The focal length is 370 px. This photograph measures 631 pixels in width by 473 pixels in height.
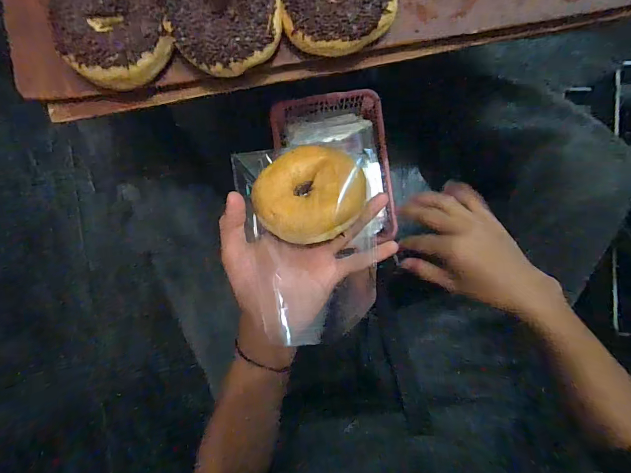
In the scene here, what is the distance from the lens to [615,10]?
32.1 centimetres

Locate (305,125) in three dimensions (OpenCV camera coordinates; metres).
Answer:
(-0.019, -0.205, 0.676)

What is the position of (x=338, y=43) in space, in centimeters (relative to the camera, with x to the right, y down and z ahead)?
(1.8, -15.3, 29.2)

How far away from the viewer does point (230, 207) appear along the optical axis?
27.5cm

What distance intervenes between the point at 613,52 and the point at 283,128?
531mm

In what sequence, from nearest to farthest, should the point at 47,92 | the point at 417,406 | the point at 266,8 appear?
the point at 266,8, the point at 47,92, the point at 417,406

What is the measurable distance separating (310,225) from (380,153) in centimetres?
41.4

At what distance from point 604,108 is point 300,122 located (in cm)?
48.9

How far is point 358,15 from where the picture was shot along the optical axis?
0.284 m

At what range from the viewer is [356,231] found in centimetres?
30.7

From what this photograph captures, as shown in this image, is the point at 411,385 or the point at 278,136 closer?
the point at 411,385

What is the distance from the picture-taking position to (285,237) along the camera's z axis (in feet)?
0.965

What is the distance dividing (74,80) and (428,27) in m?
0.306

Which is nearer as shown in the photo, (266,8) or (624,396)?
(266,8)

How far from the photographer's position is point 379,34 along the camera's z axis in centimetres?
29.7

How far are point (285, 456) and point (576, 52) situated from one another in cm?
75.8

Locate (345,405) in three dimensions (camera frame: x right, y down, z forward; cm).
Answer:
(3.5, 20.0, 43.5)

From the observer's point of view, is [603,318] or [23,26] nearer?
[23,26]

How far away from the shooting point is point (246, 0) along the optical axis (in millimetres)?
279

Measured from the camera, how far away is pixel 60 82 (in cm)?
31.1

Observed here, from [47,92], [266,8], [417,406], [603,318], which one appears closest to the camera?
[266,8]

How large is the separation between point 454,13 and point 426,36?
0.114 feet

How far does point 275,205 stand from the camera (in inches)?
11.40
